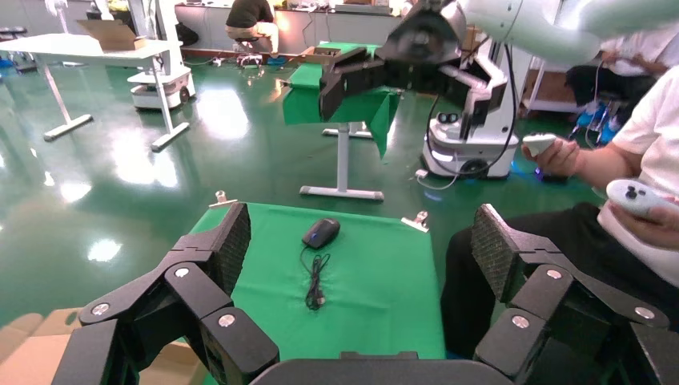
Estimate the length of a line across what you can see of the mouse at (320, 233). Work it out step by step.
True size ≈ 8.8 cm
Edges: (309, 246), (335, 219)
Apparent size = sqrt((335 - 309)^2 + (246 - 219)^2) = 37 px
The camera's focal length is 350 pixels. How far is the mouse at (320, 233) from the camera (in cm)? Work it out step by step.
Depth = focal length * true size / apparent size = 350 * 8.8 / 37 = 83.2 cm
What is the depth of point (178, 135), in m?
2.52
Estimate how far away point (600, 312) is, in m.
0.10
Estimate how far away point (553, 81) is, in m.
2.83
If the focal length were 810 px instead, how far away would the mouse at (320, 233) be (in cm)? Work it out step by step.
Depth = focal length * true size / apparent size = 810 * 8.8 / 37 = 192.6 cm
